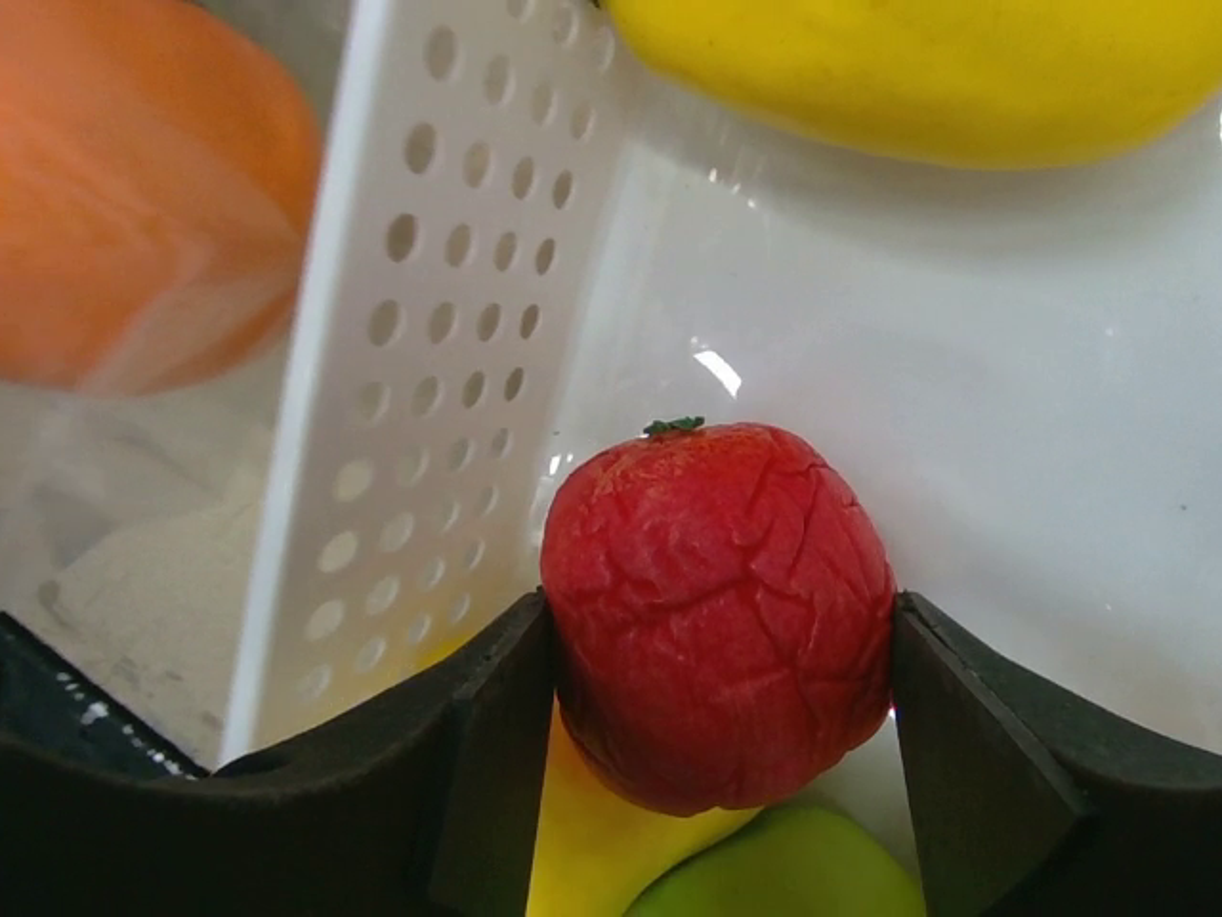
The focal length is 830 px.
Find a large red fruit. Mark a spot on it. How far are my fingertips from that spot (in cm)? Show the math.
Where the fingertips would meet: pixel (726, 617), depth ≈ 14.8 cm
Large red fruit: pixel (718, 583), depth ≈ 12.3 cm
Ahead = object depth - fingertip depth = 12.3 - 14.8 = -2.5 cm
Right of the fingertips ≈ -0.1 cm
Down from the fingertips ≈ -0.9 cm
Distance = sqrt(ahead^2 + right^2 + down^2) = sqrt((-2.5)^2 + (-0.1)^2 + (-0.9)^2) = 2.7 cm
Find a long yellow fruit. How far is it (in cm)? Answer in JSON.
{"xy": [976, 85], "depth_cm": 13.4}
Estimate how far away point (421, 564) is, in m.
0.183
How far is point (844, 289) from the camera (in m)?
0.188
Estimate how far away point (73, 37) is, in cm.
12.3
